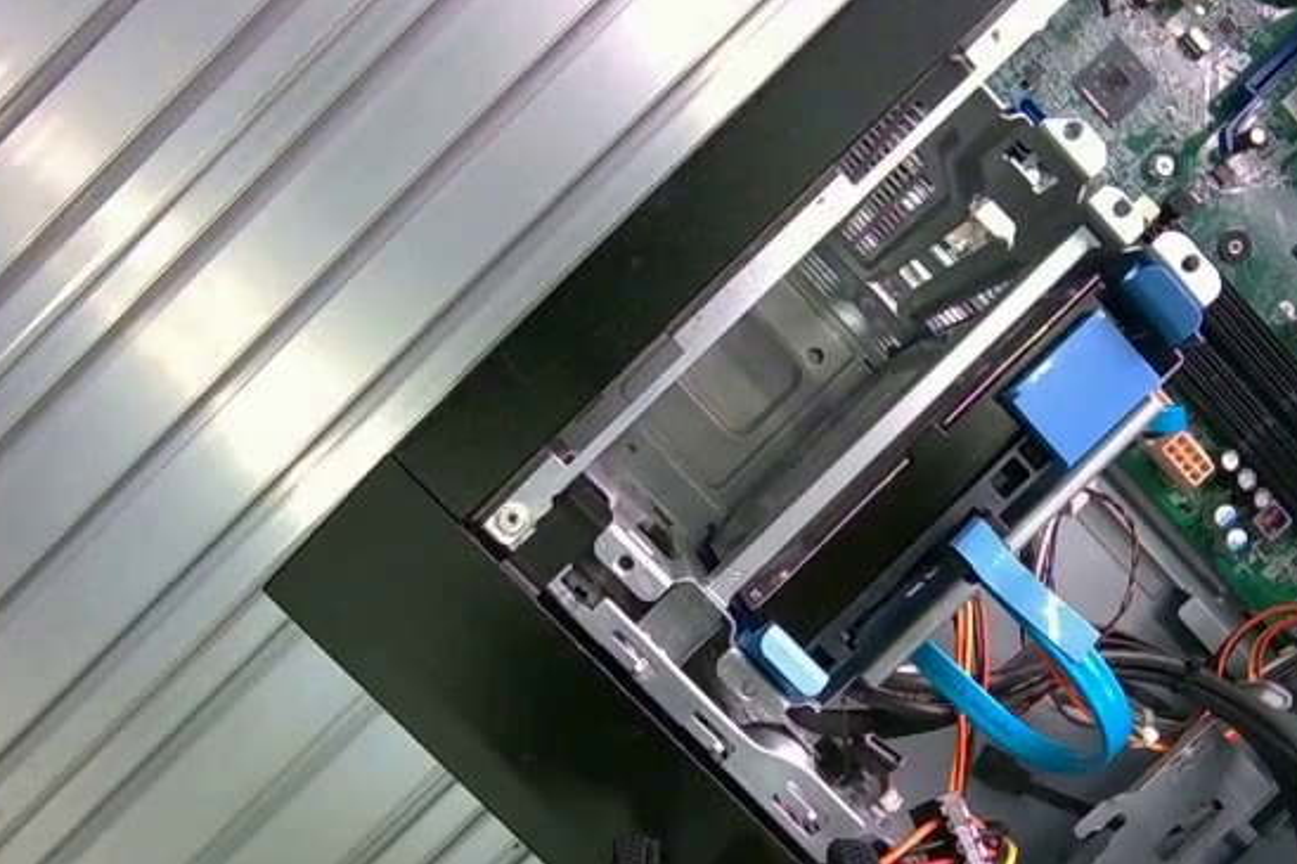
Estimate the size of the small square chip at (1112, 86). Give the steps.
Physical size ≈ 2.3 cm
Edge pixels: (1093, 106), (1140, 59)
Size in the image = √((1140 - 1093)² + (106 - 59)²) = 66 px
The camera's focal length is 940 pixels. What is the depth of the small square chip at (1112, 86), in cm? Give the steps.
Distance = focal length × physical size / size in the image = 940 × 2.3 / 66 = 32.8 cm
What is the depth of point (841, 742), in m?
0.286
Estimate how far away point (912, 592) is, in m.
0.196
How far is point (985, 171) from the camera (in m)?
0.212
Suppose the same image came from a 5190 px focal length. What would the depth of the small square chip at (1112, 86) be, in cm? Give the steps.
Distance = focal length × physical size / size in the image = 5190 × 2.3 / 66 = 180.9 cm
